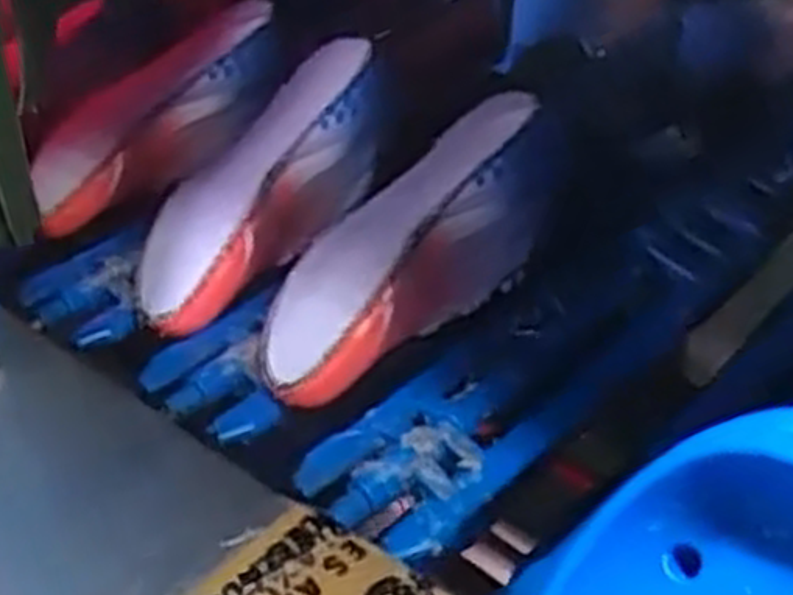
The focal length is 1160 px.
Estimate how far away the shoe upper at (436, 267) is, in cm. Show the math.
Opposite edges: (268, 384), (569, 128)
True size ≈ 25.1 cm
Size in the image = √((569 − 268)² + (384 − 128)²) = 395 px
Depth = focal length × true size ÷ size in the image = 1160 × 25.1 ÷ 395 = 73.7 cm
